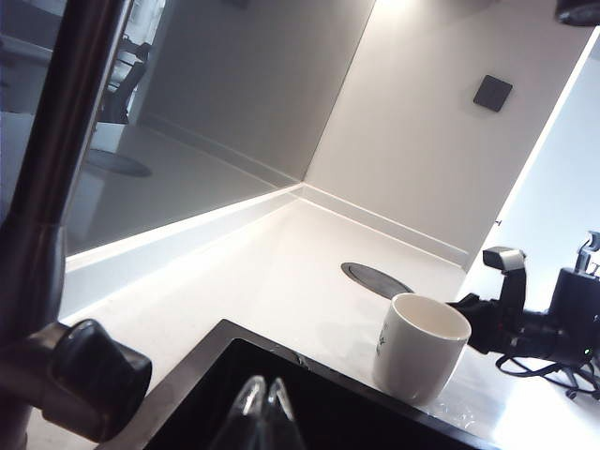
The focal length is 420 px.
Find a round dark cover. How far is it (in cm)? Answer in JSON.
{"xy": [375, 279], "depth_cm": 83.8}
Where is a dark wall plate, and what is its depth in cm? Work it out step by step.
Location: (491, 93)
Opposite edges: (479, 88), (505, 99)
Span in pixels = √((505 − 479)² + (99 − 88)²) = 28 px
True span ≈ 8.1 cm
Distance from the camera = focal length × true span / span in pixels = 420 × 8.1 / 28 = 121.5 cm
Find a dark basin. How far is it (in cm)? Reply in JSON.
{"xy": [309, 403], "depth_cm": 44.3}
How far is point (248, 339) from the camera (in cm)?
45.5
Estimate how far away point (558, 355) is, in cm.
52.7
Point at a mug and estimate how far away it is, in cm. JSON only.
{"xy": [422, 351], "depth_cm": 44.3}
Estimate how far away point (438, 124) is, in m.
1.259
